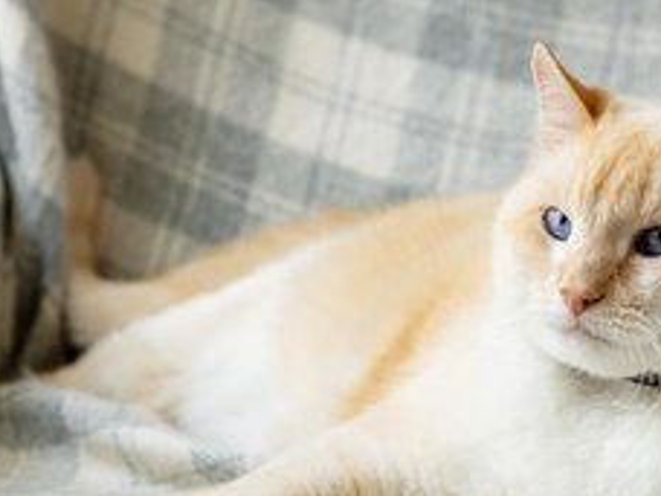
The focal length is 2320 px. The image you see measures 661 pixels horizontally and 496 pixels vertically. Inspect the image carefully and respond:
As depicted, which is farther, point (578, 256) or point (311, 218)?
point (311, 218)

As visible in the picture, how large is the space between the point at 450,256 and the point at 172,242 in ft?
1.38

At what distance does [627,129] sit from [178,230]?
0.74m

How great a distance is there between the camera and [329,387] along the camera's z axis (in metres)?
1.83

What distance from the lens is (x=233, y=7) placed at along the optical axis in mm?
2165

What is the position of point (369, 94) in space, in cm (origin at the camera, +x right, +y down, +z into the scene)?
(4, -14, 213)

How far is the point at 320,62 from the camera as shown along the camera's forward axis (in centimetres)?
214

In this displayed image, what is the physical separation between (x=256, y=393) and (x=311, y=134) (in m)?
0.32

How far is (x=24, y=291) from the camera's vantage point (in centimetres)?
211

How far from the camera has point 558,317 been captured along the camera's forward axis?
4.78ft

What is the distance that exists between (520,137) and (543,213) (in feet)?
1.89

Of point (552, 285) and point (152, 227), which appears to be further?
point (152, 227)

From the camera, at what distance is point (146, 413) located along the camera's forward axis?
190 centimetres

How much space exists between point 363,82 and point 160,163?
21 cm

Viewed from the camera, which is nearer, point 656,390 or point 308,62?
point 656,390

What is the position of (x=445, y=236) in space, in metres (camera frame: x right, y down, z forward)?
(0.09, -0.01, 1.87)

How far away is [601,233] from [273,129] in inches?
28.8

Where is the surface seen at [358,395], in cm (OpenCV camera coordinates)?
(2, 11, 178)

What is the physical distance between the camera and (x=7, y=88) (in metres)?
2.06

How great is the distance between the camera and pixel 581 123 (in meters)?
1.55

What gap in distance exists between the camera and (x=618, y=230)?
1.46 meters
